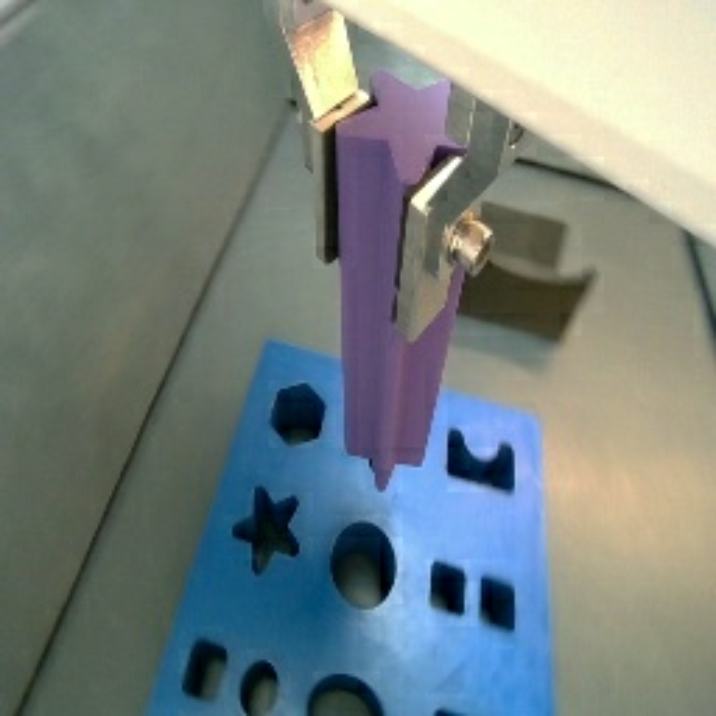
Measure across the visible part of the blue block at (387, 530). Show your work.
Physical size: about 23.3 cm
Endpoints: (208, 530), (543, 530)
Size in the image = 543 - 208 = 335 px
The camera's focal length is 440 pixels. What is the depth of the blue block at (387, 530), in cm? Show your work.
Depth = focal length * physical size / size in the image = 440 * 23.3 / 335 = 30.6 cm
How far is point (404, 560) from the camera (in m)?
0.29
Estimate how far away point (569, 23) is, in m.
0.07
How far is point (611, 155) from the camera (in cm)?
6.9
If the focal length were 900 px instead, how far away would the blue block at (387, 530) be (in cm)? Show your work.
Depth = focal length * physical size / size in the image = 900 * 23.3 / 335 = 62.6 cm
